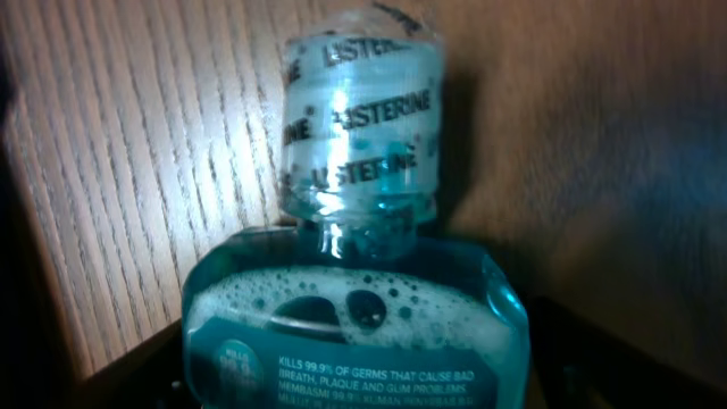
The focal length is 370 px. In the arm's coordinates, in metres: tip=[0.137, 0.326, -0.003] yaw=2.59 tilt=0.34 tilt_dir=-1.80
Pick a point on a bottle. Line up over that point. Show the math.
Bottle: pixel (349, 314)
Where the gripper would land: (363, 322)
Error right in the picture ≈ 0.002 m
Error up in the picture ≈ 0.020 m
Picture right, in the arm's axes = (cos(yaw), sin(yaw)) = (cos(2.59), sin(2.59)) = (-0.852, 0.524)
Picture up, in the arm's axes = (-sin(yaw), cos(yaw)) = (-0.524, -0.852)
Move = error right · picture right + error up · picture up = 0.002 · (-0.852, 0.524) + 0.020 · (-0.524, -0.852) = (-0.012, -0.016) m
New position = tip + move = (0.137, 0.326) + (-0.012, -0.016) = (0.125, 0.310) m
Distance to move = √((-0.012)² + (-0.016)²) = 0.02000 m
Lined up to begin with (within 0.02 m)? 0.02000 ≥ 0.02, so no
